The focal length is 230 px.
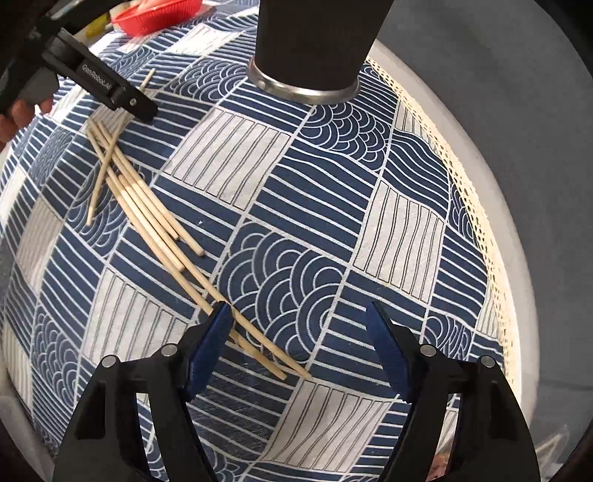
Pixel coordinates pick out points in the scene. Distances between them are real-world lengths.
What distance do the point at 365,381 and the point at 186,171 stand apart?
7.70 inches

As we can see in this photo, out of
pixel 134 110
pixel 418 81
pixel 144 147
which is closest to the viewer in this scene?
pixel 134 110

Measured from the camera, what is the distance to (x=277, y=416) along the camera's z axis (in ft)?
0.392

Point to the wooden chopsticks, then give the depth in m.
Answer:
(148, 208), 0.137 m

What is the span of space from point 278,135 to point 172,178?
0.286 ft

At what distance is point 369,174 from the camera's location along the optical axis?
168mm

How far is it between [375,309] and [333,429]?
0.097 metres

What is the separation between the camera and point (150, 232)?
5.24 inches

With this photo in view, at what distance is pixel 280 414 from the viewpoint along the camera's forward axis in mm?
120

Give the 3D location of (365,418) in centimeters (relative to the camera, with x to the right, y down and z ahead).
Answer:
(5.0, 12.2, 12.6)

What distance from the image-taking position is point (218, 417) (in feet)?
0.373

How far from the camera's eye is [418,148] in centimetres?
18.7

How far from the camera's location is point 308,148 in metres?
0.166

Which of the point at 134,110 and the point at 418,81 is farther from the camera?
the point at 418,81

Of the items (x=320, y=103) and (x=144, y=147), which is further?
(x=320, y=103)

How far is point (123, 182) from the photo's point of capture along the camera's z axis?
13.7cm

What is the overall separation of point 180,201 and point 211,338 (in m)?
0.099

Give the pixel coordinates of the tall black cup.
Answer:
(314, 40)

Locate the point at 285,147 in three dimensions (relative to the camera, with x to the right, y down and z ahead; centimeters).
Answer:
(-0.8, -7.6, 16.3)
